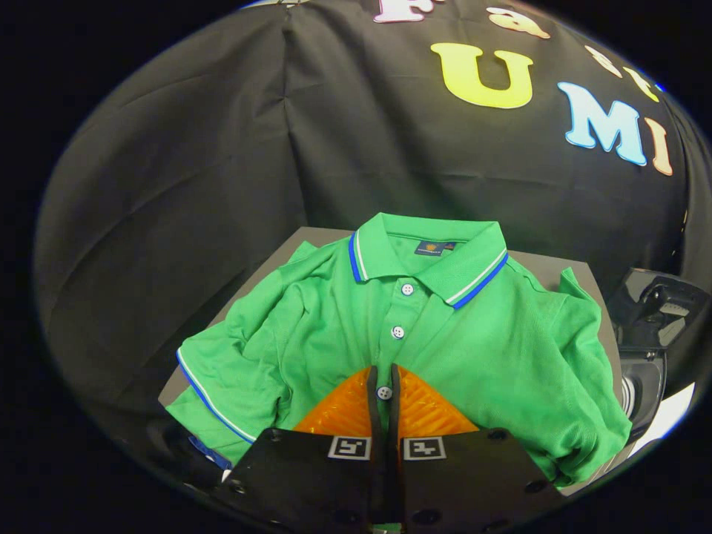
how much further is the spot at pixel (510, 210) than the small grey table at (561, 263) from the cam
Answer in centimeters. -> Approximately 42.8 cm.
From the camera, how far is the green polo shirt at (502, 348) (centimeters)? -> Approximately 13.8 cm.
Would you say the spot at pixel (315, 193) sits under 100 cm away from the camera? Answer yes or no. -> Yes.
